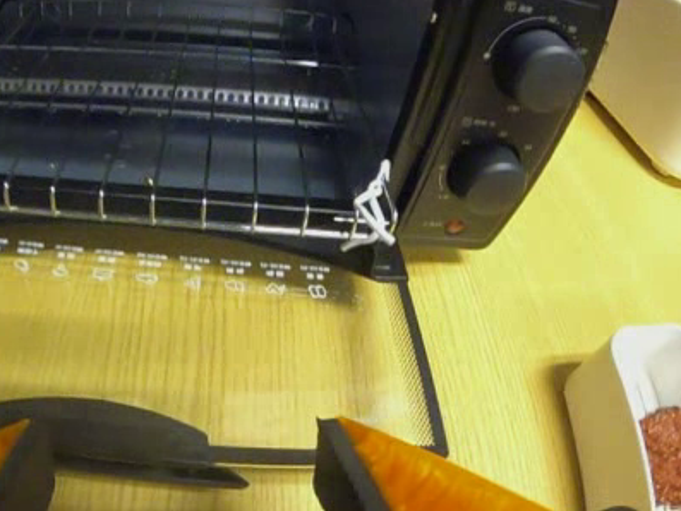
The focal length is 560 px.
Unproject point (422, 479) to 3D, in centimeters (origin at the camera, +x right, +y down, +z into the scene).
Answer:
(2.2, 5.8, 11.9)

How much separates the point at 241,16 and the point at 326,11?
0.065 meters

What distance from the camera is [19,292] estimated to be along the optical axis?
24.1 centimetres

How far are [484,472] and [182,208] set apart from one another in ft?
0.647

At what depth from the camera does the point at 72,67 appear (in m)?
0.291

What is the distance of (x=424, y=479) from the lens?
0.389 feet

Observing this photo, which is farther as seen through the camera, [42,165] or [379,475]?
[42,165]

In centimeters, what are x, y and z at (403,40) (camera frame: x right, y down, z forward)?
(3.3, -10.8, 23.5)

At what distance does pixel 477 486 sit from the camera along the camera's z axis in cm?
11.5

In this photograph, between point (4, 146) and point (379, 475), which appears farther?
point (4, 146)

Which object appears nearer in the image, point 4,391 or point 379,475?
point 379,475

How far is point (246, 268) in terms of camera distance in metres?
0.284

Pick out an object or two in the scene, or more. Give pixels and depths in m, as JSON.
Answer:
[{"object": "door handle", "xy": [102, 434], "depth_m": 0.183}]

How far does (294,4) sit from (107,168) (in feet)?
0.716

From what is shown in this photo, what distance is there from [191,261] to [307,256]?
0.197 ft

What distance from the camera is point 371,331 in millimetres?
275

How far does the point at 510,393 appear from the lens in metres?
0.269

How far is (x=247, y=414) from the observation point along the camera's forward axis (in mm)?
230
